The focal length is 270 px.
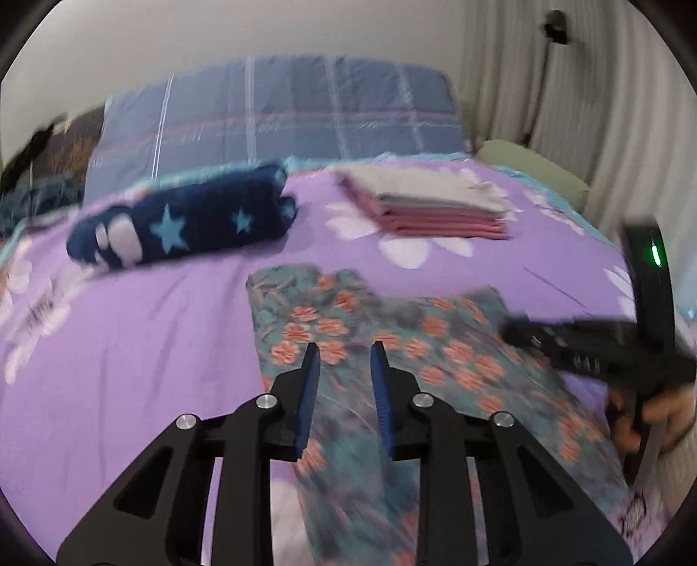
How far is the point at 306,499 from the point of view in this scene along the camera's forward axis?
11.6 centimetres

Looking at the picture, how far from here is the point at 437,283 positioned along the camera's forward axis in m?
0.267

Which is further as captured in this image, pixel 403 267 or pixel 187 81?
pixel 187 81

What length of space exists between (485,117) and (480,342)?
4.755ft

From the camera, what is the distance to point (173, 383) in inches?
6.56

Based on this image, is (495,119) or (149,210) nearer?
(149,210)

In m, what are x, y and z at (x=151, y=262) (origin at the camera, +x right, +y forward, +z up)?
(-0.238, 0.267, 0.025)

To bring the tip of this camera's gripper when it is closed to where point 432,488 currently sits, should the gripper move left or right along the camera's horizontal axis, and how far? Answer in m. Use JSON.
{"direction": "right", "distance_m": 0.020}

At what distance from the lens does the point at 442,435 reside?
2.42 inches

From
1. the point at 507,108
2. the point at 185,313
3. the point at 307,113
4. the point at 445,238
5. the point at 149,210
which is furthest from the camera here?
the point at 507,108

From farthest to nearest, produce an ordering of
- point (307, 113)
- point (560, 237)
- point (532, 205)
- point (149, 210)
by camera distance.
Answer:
point (307, 113), point (532, 205), point (560, 237), point (149, 210)

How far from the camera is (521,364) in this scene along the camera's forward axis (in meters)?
0.181

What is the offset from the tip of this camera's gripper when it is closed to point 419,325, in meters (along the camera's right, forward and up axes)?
(0.062, 0.086, -0.001)

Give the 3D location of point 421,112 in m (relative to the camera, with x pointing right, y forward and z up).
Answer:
(0.308, 0.900, 0.688)

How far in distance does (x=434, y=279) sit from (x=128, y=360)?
0.311 meters

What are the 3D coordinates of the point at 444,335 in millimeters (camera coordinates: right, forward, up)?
(82, 209, -43)

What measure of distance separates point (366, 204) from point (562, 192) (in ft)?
2.715

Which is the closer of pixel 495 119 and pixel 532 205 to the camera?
pixel 532 205

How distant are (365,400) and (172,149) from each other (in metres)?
0.851

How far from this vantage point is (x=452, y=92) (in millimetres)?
928

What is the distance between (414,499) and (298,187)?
54.0 cm

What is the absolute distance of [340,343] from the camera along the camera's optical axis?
0.202 m

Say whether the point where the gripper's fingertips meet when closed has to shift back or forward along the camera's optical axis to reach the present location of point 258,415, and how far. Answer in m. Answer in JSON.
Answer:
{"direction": "back", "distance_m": 0.060}

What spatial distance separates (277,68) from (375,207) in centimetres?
82.0

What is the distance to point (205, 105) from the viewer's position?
64.9cm

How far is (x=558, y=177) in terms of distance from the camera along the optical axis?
709 mm

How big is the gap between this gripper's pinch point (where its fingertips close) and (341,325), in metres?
0.085
